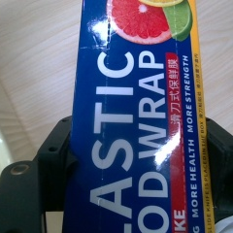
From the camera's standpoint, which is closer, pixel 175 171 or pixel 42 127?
pixel 175 171

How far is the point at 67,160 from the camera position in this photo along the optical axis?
0.08m

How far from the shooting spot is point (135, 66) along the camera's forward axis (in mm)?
91

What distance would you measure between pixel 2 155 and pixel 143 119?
5.27 inches

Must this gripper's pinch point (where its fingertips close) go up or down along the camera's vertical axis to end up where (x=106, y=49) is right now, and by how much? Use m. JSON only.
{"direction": "up", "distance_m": 0.037}

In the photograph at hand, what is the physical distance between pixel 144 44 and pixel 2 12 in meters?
0.29

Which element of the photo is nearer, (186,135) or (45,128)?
(186,135)

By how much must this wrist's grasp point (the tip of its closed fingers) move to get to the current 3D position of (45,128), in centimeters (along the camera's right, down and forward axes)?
(-11.2, 1.0, 19.2)

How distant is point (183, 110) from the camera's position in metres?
0.09

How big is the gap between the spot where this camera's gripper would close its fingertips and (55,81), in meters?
0.23

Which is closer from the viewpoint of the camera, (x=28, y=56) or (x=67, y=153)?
(x=67, y=153)

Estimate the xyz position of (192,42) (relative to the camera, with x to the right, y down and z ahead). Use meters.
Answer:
(0.034, -0.034, 0.096)

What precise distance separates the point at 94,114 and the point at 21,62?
259 millimetres

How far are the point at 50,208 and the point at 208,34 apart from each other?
37.2cm

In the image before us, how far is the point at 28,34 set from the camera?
0.30 meters

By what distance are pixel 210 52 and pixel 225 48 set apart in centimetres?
3.1

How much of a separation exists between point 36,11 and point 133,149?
11.82 inches

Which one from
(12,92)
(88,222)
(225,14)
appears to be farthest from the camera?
(225,14)

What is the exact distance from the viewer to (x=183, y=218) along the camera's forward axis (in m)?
0.07

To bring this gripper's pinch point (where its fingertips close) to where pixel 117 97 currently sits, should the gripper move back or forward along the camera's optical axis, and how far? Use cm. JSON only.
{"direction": "back", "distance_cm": 2.7}

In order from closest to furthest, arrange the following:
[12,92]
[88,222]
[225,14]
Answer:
[88,222]
[12,92]
[225,14]

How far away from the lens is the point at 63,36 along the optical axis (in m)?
0.31

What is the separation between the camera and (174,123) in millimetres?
85

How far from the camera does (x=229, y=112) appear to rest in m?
0.37

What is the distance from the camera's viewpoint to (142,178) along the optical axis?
0.08m

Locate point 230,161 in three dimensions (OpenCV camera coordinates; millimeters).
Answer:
(40, 16, 74)

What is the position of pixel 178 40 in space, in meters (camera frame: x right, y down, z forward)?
(0.028, -0.034, 0.095)
